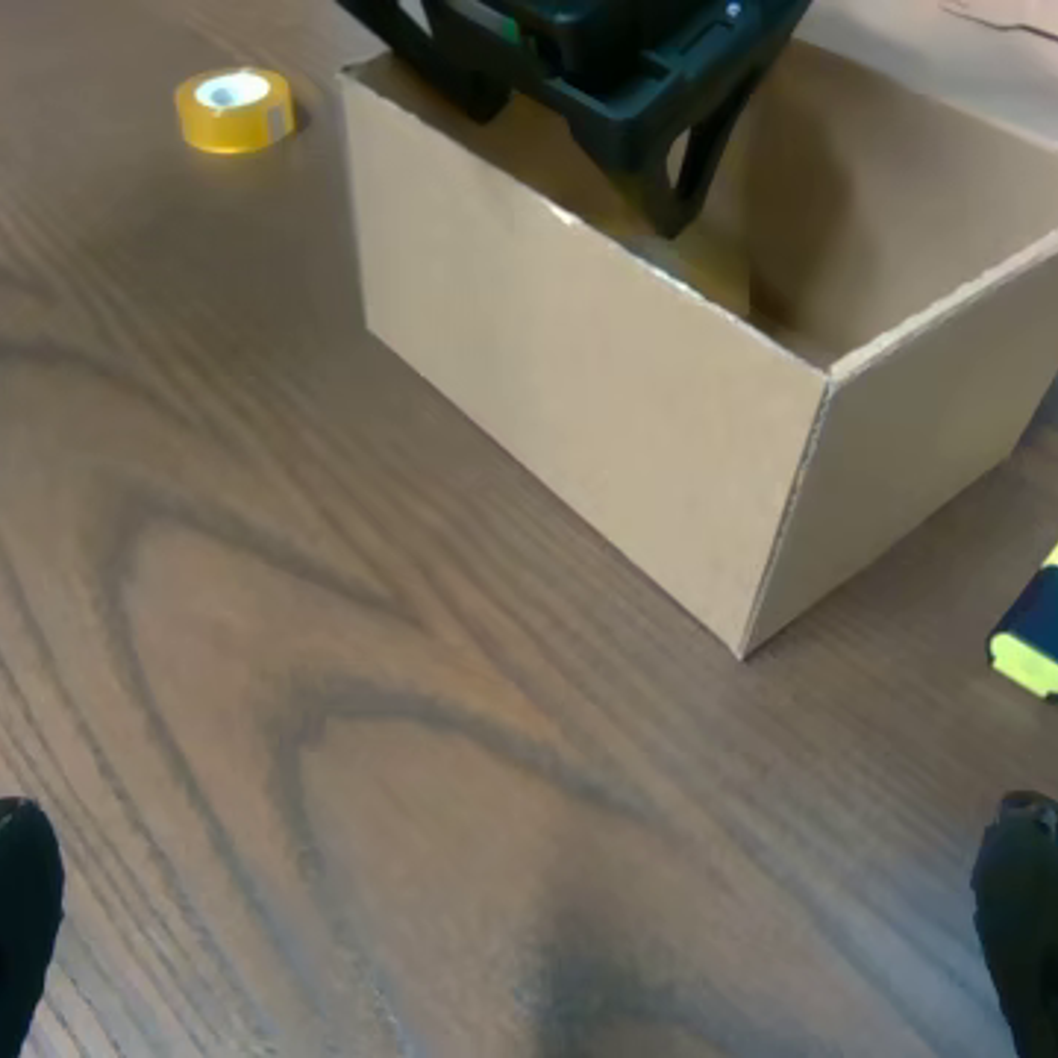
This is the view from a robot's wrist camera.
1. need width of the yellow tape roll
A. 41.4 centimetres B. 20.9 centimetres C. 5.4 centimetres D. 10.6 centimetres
C.
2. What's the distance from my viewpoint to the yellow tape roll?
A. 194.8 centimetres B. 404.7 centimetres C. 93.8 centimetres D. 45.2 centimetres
D.
